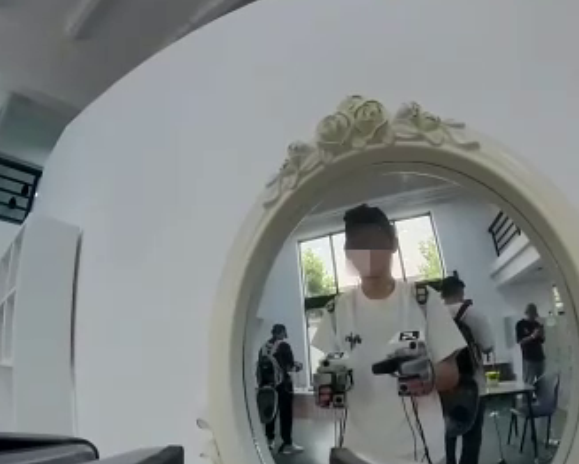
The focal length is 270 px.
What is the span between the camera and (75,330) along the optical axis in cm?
86.3

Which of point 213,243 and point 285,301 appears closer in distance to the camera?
point 285,301

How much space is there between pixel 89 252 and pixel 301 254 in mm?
975

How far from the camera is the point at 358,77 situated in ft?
1.519

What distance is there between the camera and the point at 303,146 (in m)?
0.409

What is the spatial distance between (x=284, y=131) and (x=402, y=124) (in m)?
0.202

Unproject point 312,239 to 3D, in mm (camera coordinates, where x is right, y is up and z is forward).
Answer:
(35, -11, 415)

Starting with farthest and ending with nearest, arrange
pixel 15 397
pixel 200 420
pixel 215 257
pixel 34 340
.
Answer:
pixel 34 340, pixel 15 397, pixel 215 257, pixel 200 420

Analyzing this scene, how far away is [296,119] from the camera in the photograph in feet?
1.583

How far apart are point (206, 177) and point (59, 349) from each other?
1025mm

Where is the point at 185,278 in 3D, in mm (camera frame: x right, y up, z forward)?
(-200, -84, 485)

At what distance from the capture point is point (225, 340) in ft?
1.197

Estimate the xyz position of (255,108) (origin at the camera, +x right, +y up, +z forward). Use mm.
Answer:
(-63, 252, 552)

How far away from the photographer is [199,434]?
33.7 cm

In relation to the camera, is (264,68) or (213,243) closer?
(213,243)

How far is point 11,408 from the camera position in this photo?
56.6 cm

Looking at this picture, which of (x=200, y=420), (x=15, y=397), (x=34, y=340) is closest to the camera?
(x=200, y=420)

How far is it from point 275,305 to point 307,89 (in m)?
0.398

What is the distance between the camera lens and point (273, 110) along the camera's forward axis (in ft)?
1.715

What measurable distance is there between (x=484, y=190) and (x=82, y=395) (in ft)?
4.223

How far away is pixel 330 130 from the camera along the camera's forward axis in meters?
0.392

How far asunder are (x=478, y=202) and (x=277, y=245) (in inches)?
11.41

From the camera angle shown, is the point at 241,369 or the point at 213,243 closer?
the point at 241,369
